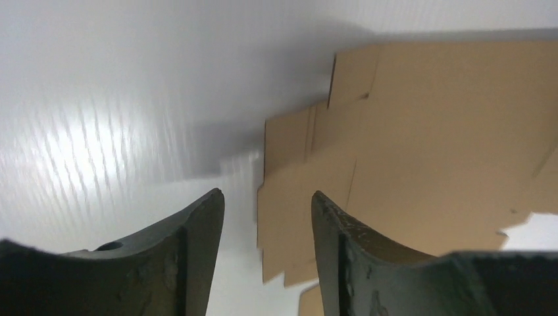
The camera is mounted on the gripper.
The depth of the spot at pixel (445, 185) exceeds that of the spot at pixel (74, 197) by 3.1 in.
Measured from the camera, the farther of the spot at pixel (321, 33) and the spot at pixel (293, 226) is the spot at pixel (293, 226).
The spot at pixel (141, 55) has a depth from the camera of 4.6 in.
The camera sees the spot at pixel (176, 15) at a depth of 4.5 in.
